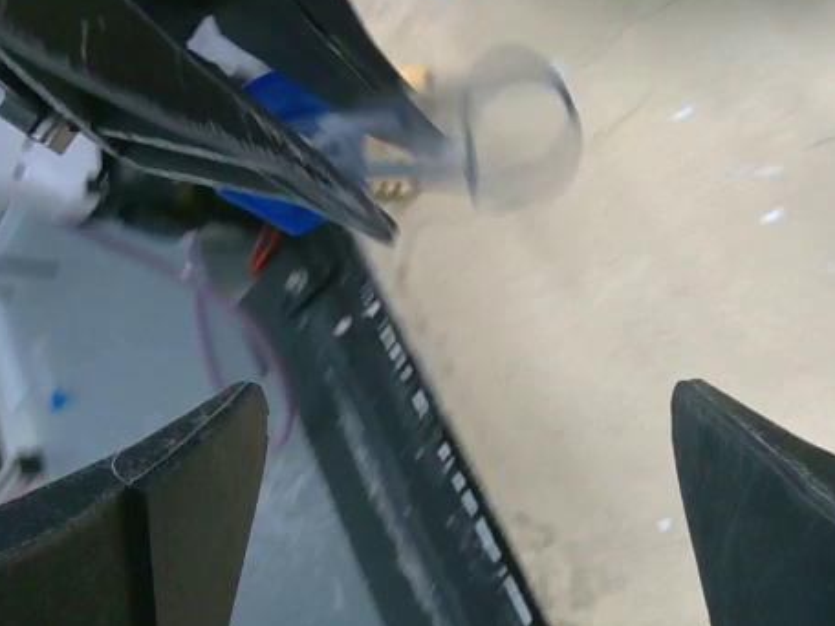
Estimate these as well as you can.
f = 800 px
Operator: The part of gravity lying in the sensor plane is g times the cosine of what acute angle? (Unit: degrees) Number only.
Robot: 48
